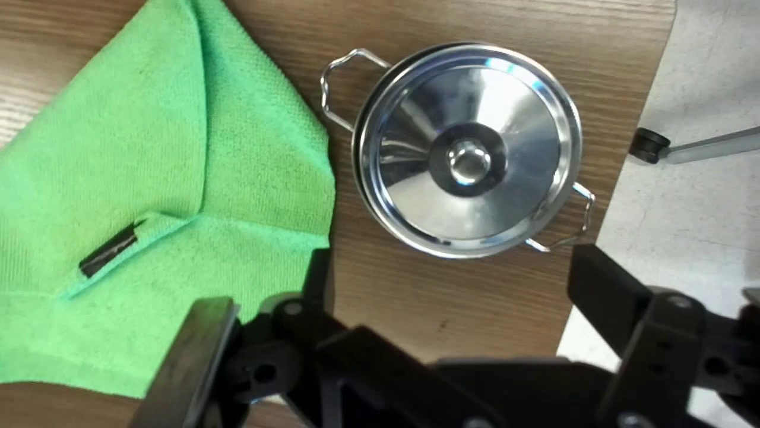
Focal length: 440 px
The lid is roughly 116 mm across.
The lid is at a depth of 232 mm.
